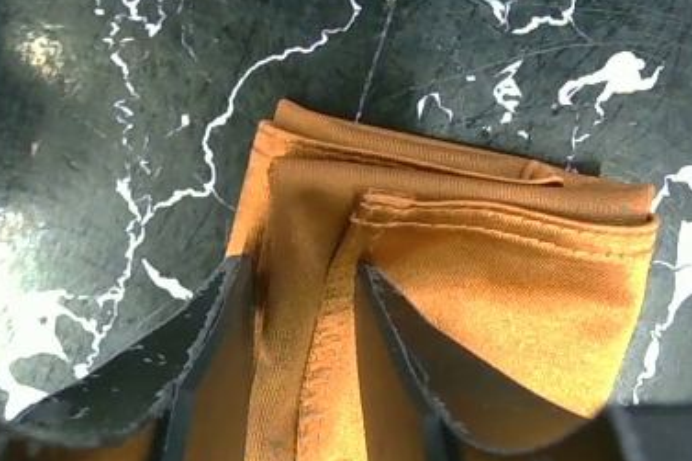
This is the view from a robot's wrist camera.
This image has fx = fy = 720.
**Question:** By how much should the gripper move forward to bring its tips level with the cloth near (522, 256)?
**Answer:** About 1.1 centimeters along the axis.

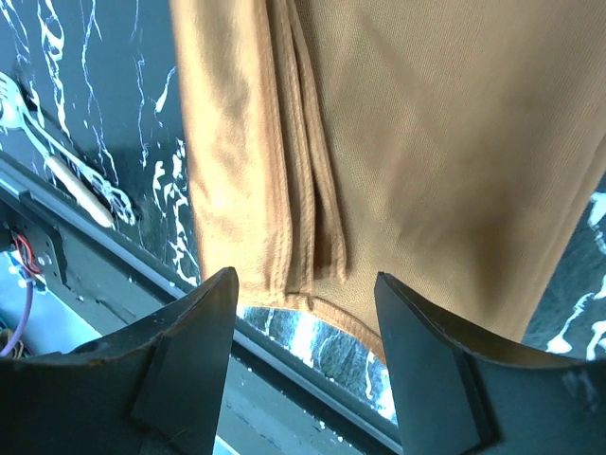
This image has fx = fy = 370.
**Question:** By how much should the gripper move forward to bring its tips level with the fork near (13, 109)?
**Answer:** About 18.7 centimeters along the axis.

